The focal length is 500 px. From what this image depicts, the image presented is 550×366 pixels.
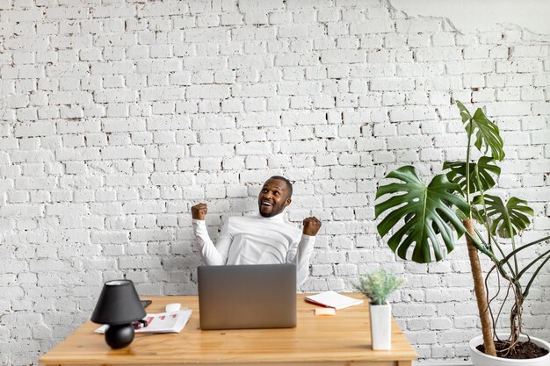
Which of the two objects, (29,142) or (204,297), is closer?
(204,297)

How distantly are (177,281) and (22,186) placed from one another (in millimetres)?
1072

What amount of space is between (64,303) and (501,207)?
2518 millimetres

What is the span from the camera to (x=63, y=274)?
296cm

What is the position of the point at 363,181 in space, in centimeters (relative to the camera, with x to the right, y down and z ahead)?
(51, -1, 290)

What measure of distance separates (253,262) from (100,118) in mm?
1232

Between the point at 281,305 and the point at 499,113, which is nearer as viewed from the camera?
the point at 281,305

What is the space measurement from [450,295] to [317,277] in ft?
2.55

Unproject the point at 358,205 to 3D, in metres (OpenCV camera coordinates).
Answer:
(0.48, 0.13, 2.91)

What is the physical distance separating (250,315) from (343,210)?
114cm

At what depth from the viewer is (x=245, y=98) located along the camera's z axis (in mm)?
2895

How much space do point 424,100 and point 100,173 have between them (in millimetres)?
1931

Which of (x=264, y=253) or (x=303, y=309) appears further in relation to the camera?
(x=264, y=253)

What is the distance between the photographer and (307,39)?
288cm

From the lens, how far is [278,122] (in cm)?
289

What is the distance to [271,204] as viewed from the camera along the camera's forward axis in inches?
107

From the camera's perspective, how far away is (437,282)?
9.56 feet

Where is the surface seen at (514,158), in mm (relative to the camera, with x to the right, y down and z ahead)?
(1374, -141, 2865)

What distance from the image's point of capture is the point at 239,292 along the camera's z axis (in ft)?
6.35

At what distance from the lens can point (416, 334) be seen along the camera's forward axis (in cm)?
293

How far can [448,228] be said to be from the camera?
2.19m
